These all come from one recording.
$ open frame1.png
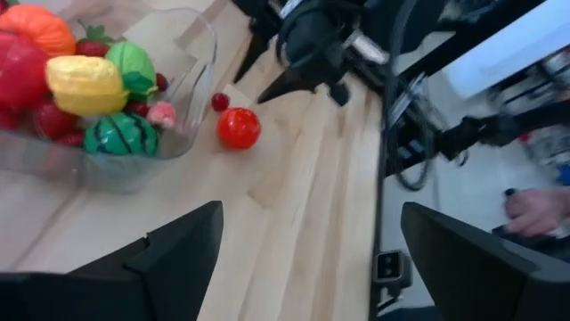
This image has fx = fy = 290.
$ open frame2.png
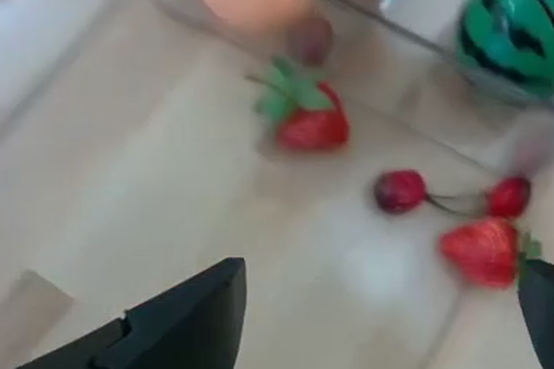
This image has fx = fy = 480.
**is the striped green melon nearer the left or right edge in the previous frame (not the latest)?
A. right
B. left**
B.

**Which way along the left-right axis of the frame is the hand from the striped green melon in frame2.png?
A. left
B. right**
A.

